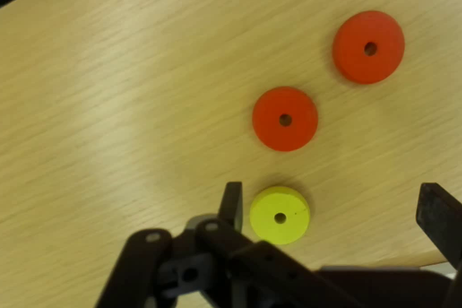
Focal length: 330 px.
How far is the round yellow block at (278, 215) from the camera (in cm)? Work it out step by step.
Actual span ≈ 3.6 cm
Opposite edges: (249, 215), (310, 215)
Span in the image = 310 − 249 = 61 px
Distance from the camera = focal length × actual span ÷ span in the image = 330 × 3.6 ÷ 61 = 19.5 cm
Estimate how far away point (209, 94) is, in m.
0.188
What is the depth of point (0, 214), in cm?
21.0
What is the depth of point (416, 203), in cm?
20.7
